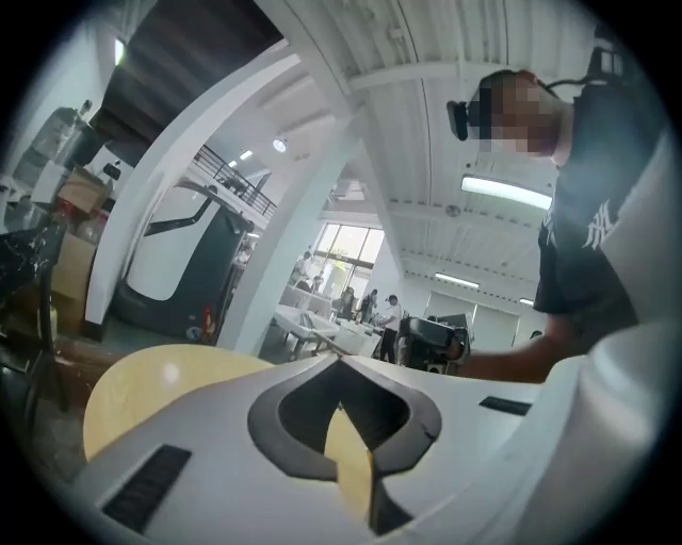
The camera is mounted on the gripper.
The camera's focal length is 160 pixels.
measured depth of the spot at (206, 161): 385 centimetres
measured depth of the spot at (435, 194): 197 centimetres
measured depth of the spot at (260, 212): 632 centimetres
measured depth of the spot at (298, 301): 153 centimetres
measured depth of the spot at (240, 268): 128 centimetres
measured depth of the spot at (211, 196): 86 centimetres
